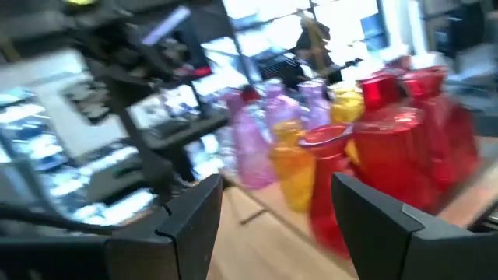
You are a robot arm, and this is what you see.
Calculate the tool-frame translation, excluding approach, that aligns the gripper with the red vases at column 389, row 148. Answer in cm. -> 9.8 cm to the right, 2.1 cm down
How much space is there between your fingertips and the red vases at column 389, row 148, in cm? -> roughly 13.6 cm
